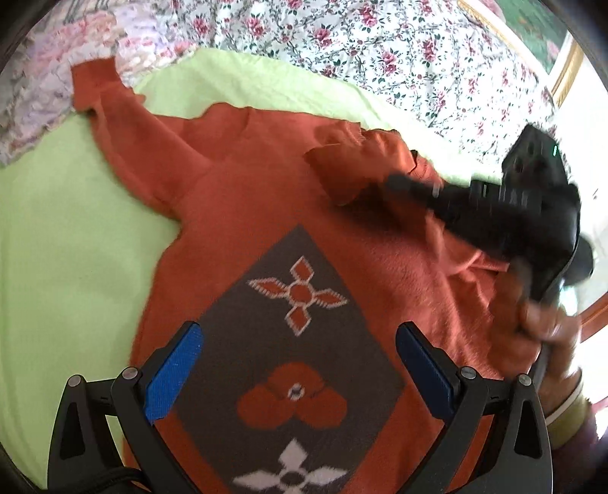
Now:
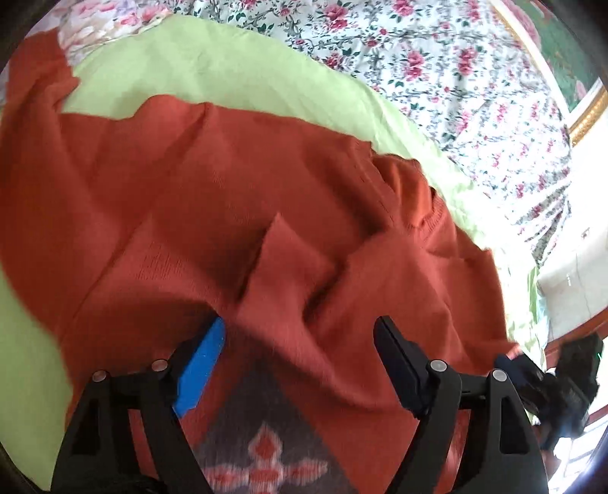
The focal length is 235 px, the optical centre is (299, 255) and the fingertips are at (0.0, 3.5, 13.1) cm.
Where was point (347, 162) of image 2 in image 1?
[344, 136]
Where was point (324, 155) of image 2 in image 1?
[327, 132]
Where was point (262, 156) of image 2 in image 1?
[288, 134]
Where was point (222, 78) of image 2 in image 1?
[251, 92]
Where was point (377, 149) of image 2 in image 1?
[367, 128]
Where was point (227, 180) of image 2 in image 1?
[270, 146]
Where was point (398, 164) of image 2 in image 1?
[380, 134]
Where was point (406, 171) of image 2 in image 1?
[387, 138]
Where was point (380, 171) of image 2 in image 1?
[368, 139]
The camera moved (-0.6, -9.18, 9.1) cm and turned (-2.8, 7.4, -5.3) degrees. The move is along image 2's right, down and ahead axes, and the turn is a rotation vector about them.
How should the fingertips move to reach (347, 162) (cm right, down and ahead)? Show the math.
Same point in image 1: (344, 136)
Lens distortion: too large to triangulate
Estimated depth ≈ 20.8 cm
Right of the camera ≈ 4.5 cm
Down from the camera ≈ -8.9 cm
Offset = (right, down, depth) - fingertips = (4.5, -8.9, 20.8) - (0.0, 3.5, 13.1) = (4.5, -12.4, 7.7) cm
Between the fingers? no
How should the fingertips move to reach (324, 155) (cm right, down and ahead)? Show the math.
Same point in image 1: (327, 132)
Lens distortion: too large to triangulate
Estimated depth ≈ 20.6 cm
Right of the camera ≈ 2.3 cm
Down from the camera ≈ -9.4 cm
Offset = (right, down, depth) - fingertips = (2.3, -9.4, 20.6) - (0.0, 3.5, 13.1) = (2.3, -12.9, 7.5) cm
Between the fingers? no
